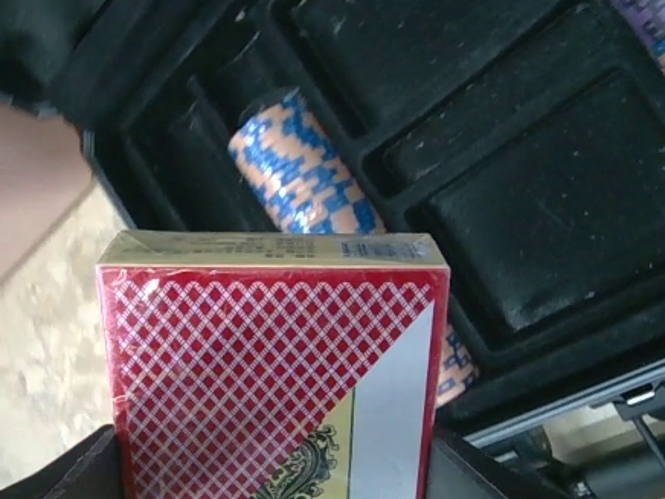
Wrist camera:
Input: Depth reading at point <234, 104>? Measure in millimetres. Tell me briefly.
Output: I'd estimate 306 mm.
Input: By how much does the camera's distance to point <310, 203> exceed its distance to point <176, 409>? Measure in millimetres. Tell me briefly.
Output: 139 mm.
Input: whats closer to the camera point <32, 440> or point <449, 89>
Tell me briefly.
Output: That's point <449, 89>.
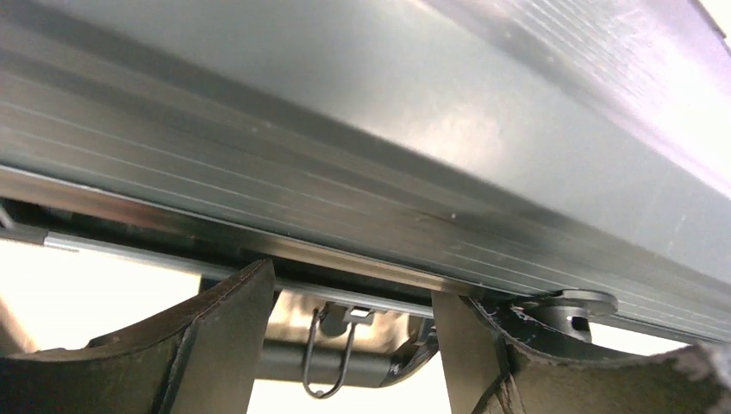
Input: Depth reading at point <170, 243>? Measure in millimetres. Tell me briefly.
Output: I'd estimate 155 mm.
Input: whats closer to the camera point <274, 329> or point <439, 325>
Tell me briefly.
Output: That's point <439, 325>.
